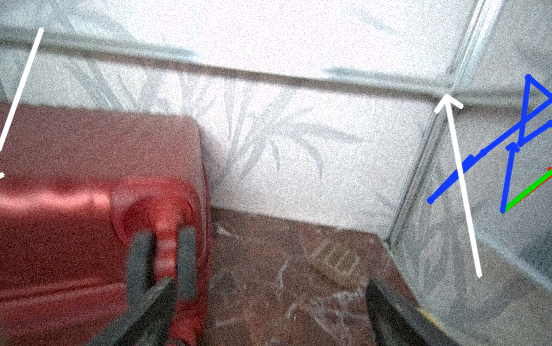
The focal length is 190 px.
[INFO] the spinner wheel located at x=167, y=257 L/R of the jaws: Left
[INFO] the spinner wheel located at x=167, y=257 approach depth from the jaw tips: 5.1 cm
